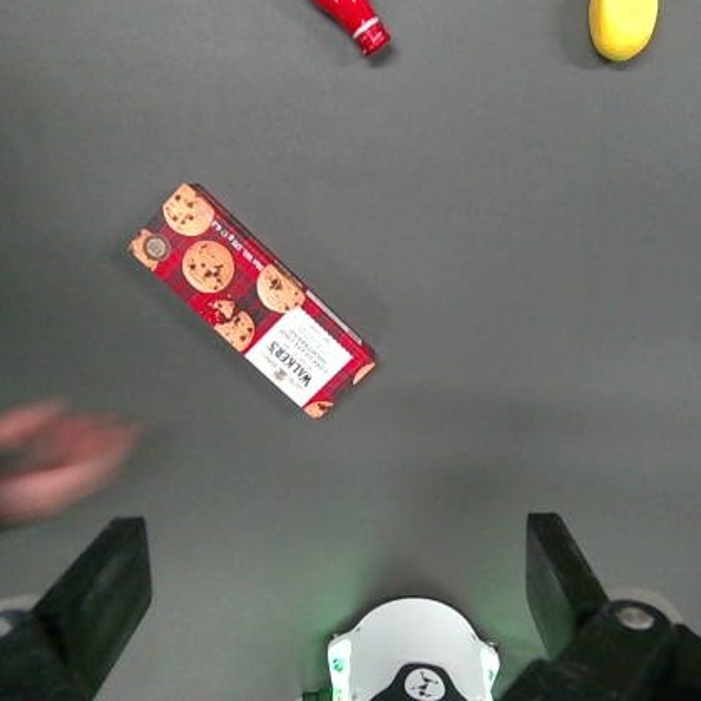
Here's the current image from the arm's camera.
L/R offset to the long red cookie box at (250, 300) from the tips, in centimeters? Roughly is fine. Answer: 10 cm left
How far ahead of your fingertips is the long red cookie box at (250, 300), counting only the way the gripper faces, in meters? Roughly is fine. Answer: around 0.42 m
